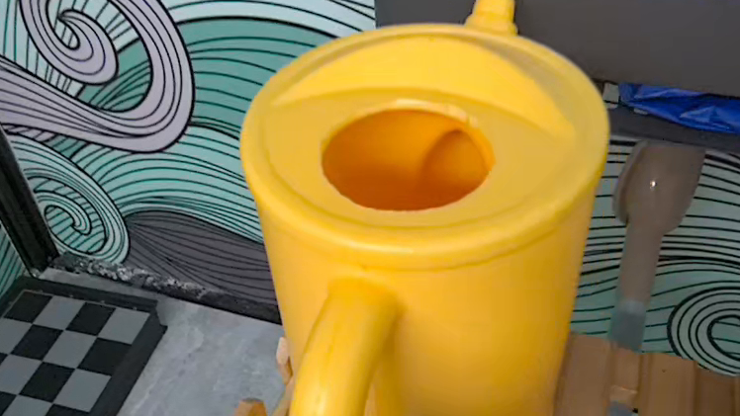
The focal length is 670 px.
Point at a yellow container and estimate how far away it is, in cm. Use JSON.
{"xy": [422, 139], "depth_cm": 18.9}
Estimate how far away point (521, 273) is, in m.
0.160
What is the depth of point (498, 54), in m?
0.180
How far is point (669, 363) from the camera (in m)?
0.265
